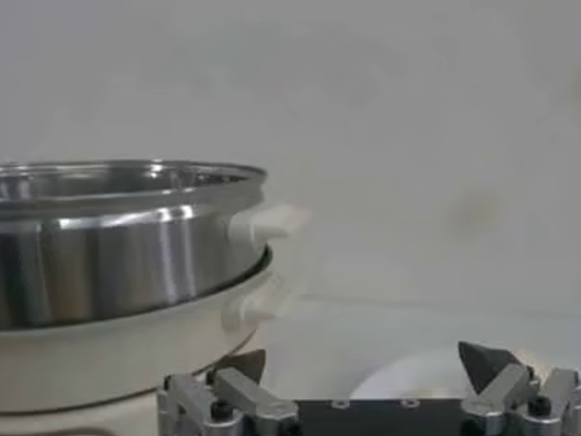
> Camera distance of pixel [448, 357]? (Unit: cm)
Its depth is about 50.3 cm.
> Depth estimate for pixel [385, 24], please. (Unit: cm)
65.4 cm or so.
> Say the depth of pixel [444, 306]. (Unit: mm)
Approximately 693 mm.
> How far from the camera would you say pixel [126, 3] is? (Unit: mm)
Estimated at 751 mm.
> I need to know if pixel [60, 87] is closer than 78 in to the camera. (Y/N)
Y
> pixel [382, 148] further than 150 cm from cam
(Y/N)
N
